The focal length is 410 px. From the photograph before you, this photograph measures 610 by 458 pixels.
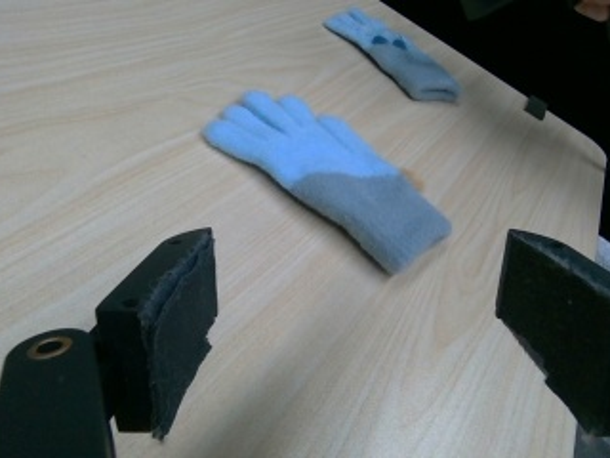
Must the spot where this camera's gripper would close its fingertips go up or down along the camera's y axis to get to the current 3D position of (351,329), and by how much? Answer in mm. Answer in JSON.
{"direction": "down", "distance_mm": 34}

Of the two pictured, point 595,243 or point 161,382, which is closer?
point 161,382

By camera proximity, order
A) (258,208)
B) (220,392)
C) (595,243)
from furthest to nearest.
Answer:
(595,243) > (258,208) > (220,392)

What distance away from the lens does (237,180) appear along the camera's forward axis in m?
0.203

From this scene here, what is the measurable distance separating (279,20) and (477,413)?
0.315 m

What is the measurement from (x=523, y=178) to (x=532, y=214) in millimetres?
42

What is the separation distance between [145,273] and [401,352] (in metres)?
0.122

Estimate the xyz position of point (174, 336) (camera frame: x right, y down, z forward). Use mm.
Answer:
(-23, 19, 75)

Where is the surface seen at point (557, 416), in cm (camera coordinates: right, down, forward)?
(10.8, 8.0, 17.1)

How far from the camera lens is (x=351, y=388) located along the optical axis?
15.1cm

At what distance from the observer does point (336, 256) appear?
0.628 ft

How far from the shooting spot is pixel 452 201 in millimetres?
252

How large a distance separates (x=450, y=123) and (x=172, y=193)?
0.232 meters

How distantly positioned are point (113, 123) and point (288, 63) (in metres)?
0.141

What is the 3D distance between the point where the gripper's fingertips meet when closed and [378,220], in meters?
0.081

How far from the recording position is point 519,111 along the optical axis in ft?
1.275

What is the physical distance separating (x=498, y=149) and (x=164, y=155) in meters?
0.252

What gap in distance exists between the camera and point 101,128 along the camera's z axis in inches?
7.70

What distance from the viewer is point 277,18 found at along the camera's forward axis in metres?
0.338

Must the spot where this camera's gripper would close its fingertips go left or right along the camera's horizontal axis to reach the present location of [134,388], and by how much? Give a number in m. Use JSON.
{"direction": "left", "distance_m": 0.043}

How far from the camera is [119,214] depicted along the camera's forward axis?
0.168 meters

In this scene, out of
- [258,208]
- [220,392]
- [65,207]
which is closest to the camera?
[220,392]

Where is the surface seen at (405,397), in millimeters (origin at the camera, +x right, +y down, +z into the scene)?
(38, 64, 155)

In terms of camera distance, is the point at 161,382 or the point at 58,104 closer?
the point at 161,382

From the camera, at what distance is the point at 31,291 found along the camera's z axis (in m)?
0.138

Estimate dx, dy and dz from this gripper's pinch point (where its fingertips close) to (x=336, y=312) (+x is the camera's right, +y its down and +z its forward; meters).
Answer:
(-0.002, 0.028, 0.059)

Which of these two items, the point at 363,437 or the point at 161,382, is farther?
the point at 363,437
